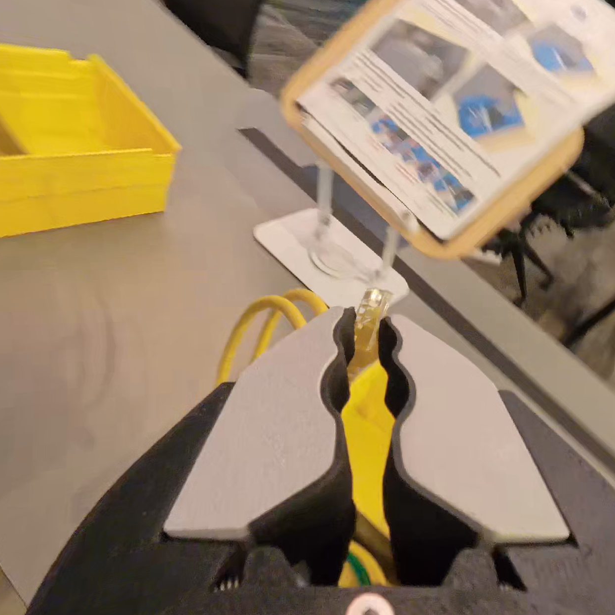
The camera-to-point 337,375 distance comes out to 98 millimeters.
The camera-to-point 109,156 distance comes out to 501 millimeters.
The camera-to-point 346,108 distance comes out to 537 millimeters.
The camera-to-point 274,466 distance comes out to 72 millimeters.
